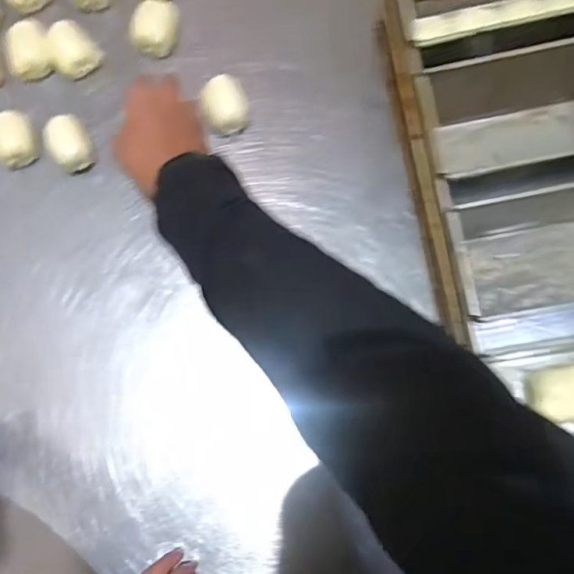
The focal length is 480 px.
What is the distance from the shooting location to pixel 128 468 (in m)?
0.446

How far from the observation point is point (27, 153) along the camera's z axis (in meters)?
0.516

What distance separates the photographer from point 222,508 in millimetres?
443

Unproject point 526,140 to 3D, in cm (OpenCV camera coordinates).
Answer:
(24.5, -14.3, 53.7)

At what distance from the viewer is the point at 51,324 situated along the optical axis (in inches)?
19.21

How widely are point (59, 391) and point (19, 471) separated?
8.9 centimetres

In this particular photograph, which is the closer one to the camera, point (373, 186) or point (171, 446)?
point (171, 446)

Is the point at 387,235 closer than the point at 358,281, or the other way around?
the point at 358,281

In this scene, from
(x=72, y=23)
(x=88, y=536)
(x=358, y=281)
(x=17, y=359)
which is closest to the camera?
(x=358, y=281)

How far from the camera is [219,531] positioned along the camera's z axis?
1.429 feet

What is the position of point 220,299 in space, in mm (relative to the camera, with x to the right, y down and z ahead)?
(-47, 11, 329)

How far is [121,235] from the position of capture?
528mm

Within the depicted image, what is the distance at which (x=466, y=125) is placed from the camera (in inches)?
21.24

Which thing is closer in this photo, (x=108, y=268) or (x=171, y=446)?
(x=171, y=446)

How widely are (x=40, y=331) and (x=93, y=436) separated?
124 mm

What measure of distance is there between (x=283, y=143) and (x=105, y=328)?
270 mm

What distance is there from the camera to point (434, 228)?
0.448 m

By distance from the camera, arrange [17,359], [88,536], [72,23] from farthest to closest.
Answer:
[72,23], [17,359], [88,536]

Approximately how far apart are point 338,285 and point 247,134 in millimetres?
290

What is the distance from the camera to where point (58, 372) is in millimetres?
477

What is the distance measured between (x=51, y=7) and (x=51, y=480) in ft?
1.676

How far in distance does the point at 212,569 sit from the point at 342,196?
40.0cm

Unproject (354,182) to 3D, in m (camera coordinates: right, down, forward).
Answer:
(0.068, -0.102, 0.527)
